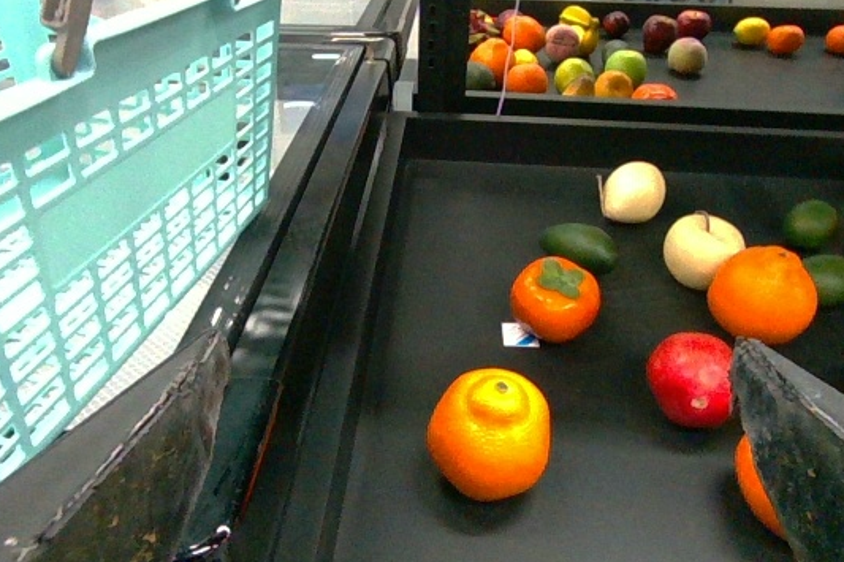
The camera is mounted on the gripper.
| the persimmon seen at [558, 296] depth | 0.597 metres |
| width (the persimmon seen at [558, 296]) | 0.083 metres |
| the turquoise basket seen at [76, 201] camera range | 0.288 metres |
| spatial distance the persimmon seen at [558, 296] to the turquoise basket seen at [76, 201] | 0.429 metres |
